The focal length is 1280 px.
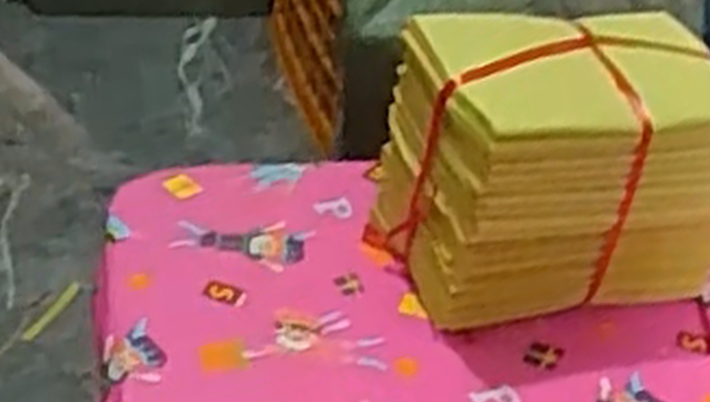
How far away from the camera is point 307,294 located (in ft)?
2.278

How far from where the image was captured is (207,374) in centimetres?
64.5

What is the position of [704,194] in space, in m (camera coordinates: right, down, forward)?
(0.181, -0.003, 0.670)

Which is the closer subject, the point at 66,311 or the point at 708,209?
the point at 708,209

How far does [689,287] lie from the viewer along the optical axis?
717 millimetres

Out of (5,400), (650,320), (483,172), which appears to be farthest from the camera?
(5,400)

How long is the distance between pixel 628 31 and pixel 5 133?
164.8 cm

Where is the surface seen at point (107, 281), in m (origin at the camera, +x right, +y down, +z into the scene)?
(-0.138, 0.045, 0.708)

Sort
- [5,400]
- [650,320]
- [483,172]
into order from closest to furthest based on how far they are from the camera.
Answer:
1. [483,172]
2. [650,320]
3. [5,400]

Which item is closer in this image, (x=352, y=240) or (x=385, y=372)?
(x=385, y=372)

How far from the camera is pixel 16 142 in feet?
7.113

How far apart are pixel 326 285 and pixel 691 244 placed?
0.647 feet

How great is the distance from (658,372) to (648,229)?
2.93 inches

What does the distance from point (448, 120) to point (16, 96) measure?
1655 millimetres

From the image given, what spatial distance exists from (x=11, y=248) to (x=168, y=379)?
1287 millimetres

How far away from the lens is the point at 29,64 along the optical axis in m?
2.290

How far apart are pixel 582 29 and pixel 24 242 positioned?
144.4cm

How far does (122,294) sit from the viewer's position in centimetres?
69.5

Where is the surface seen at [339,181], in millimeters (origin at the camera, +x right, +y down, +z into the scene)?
(-9, -12, 782)

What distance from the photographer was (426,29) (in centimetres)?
68.7

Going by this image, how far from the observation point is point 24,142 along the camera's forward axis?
2177mm

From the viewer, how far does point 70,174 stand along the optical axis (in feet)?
7.331
